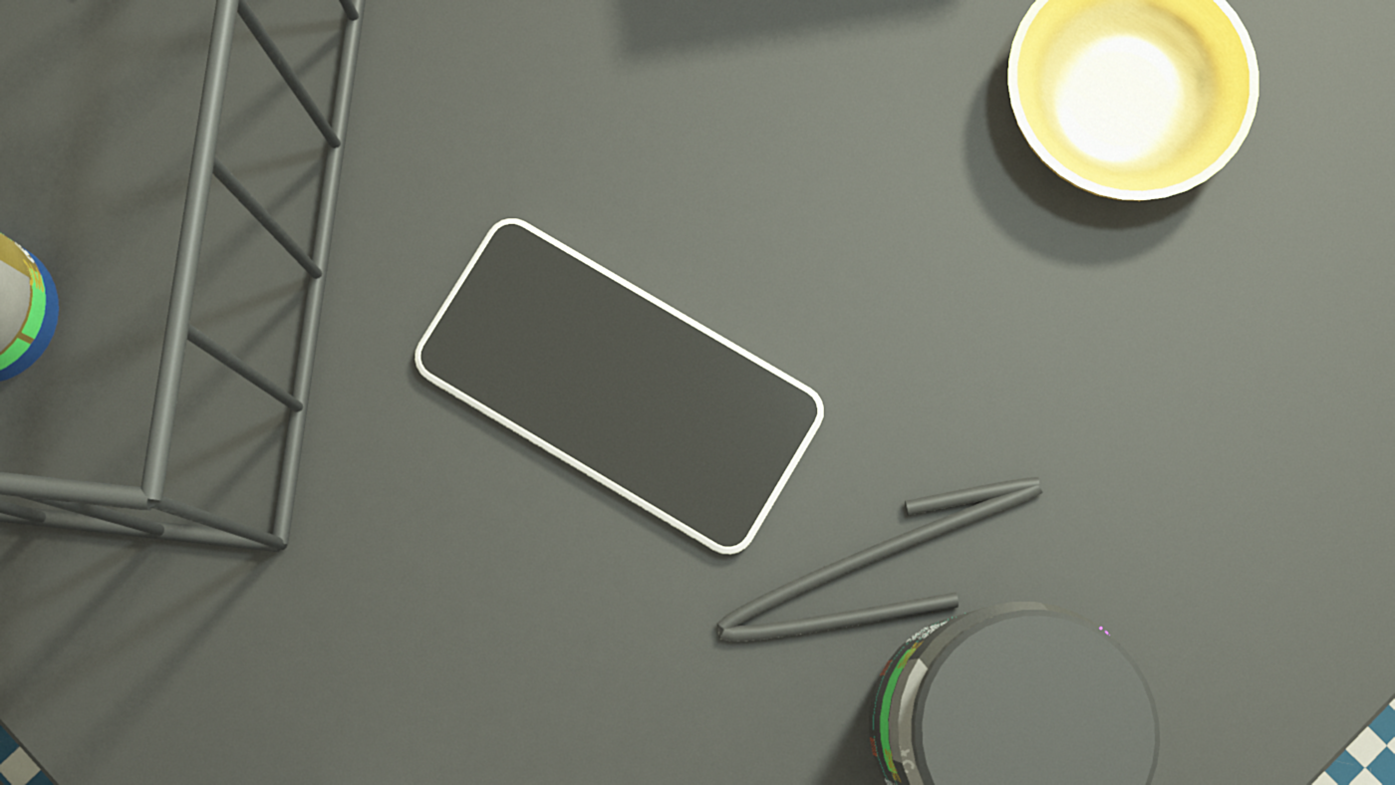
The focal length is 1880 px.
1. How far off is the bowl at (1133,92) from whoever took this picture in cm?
About 73 cm
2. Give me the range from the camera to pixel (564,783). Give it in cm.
About 70 cm
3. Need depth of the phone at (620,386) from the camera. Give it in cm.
About 71 cm
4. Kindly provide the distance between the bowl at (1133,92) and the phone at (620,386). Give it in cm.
About 23 cm
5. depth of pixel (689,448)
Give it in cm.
About 71 cm
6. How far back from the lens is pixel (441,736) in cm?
About 70 cm
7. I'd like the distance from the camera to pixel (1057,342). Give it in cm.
About 72 cm
